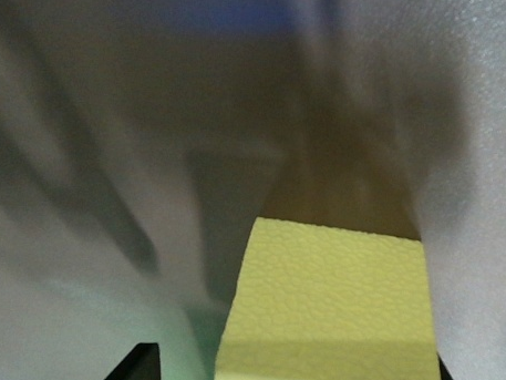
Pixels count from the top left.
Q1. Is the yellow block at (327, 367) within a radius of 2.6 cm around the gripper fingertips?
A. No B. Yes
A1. A. No

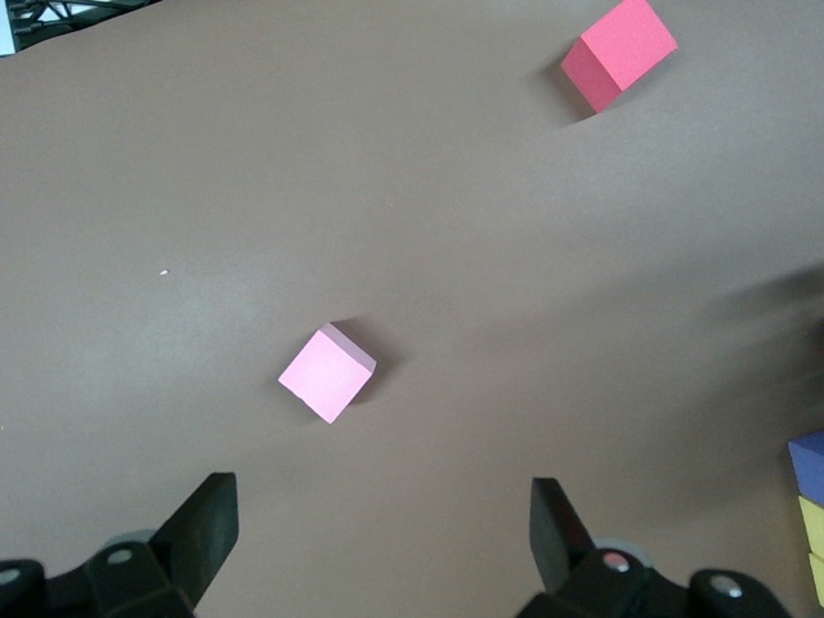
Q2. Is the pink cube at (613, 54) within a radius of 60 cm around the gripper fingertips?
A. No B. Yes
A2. B. Yes

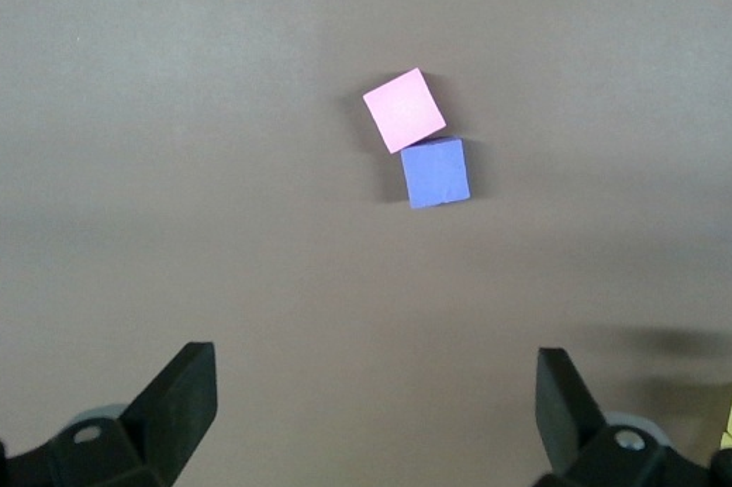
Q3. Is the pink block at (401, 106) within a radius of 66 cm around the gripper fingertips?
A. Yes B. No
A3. A. Yes

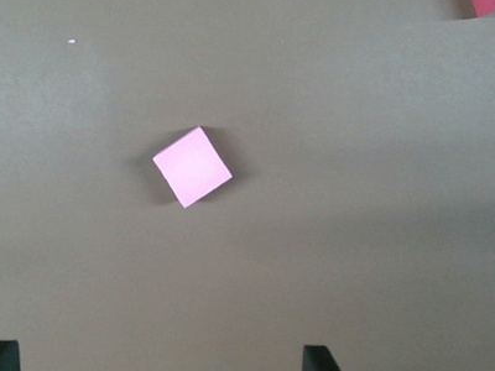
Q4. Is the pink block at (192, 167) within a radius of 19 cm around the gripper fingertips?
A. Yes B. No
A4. B. No

